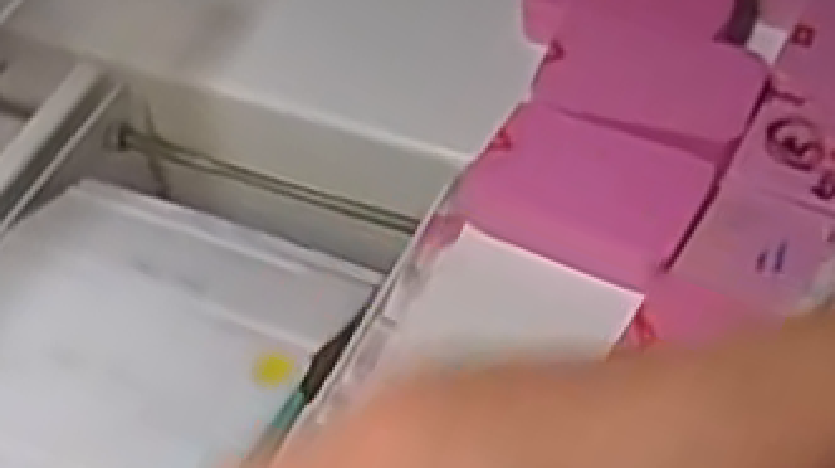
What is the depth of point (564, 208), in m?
0.479
